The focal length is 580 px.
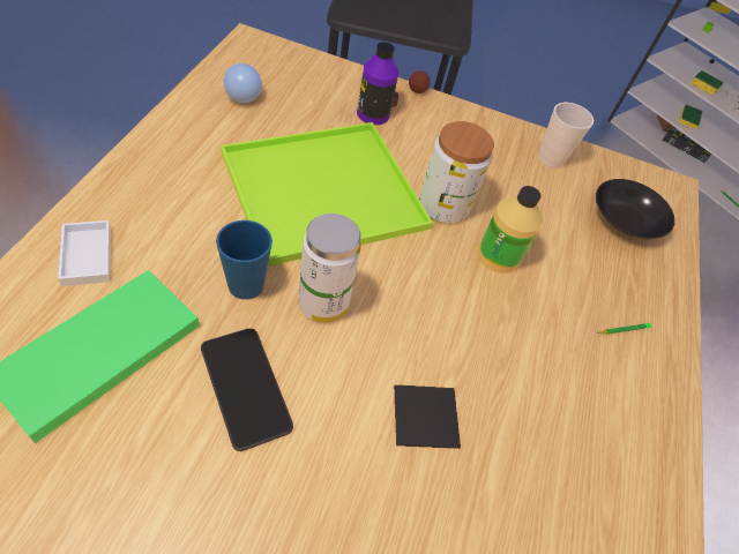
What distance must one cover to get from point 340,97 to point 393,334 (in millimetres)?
521

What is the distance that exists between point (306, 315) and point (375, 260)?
0.15 metres

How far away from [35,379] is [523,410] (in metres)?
0.60

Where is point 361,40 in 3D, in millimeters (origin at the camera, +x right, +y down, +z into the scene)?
(-32, -1014, 2502)

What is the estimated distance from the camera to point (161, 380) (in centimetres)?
71.4

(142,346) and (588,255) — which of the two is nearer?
(142,346)

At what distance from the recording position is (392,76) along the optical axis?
99.5 cm

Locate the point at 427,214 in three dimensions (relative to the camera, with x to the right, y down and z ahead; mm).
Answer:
(93, -100, 929)

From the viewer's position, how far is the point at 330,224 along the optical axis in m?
0.70

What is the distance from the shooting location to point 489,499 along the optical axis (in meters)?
0.69

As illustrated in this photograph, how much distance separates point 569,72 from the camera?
8.527 feet

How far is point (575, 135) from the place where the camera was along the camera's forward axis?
1.00 metres

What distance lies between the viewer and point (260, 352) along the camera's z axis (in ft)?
2.45

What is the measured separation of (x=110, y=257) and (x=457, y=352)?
0.50 metres

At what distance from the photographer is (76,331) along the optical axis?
0.71 metres

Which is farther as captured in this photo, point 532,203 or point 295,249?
point 295,249

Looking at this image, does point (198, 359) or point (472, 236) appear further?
point (472, 236)

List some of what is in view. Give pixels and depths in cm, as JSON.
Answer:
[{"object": "cup", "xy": [564, 134], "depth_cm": 100.2}, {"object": "ball", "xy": [243, 83], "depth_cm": 99.9}, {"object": "jar", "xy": [328, 267], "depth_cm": 69.4}, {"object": "phone", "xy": [246, 389], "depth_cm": 71.5}]
